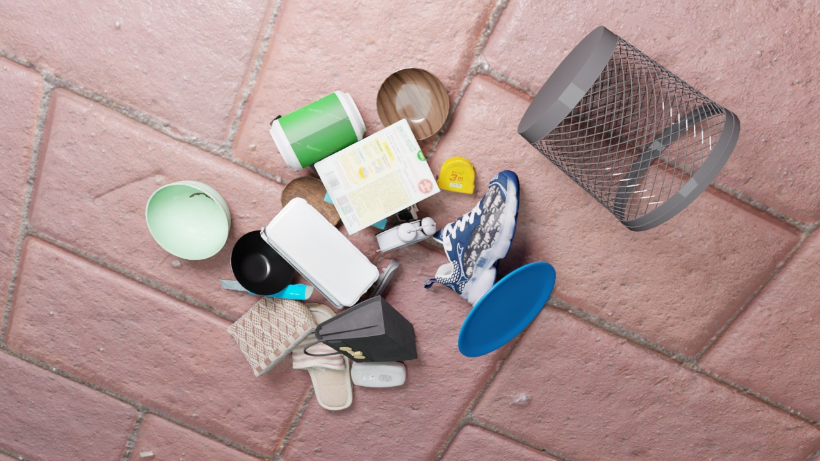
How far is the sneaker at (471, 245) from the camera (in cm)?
103.2
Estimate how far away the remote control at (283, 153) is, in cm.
102.0
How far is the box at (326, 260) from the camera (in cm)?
106.7
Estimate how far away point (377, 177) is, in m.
0.953
